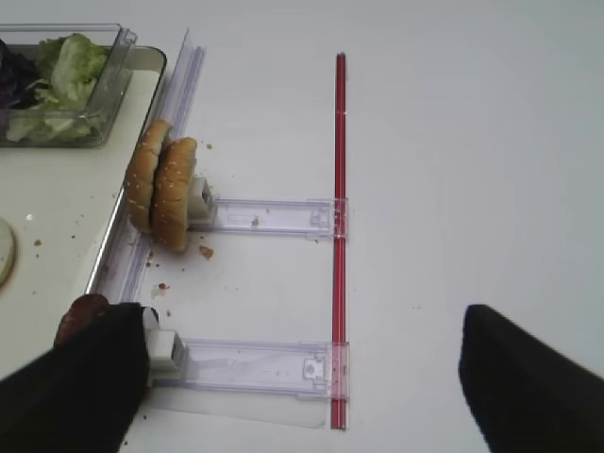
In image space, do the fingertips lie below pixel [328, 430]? no
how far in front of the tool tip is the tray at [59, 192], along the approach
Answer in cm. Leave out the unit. 29.6
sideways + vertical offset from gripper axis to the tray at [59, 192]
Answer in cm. left by 21.7 / down by 6.3
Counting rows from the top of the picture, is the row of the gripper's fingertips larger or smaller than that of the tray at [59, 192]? larger
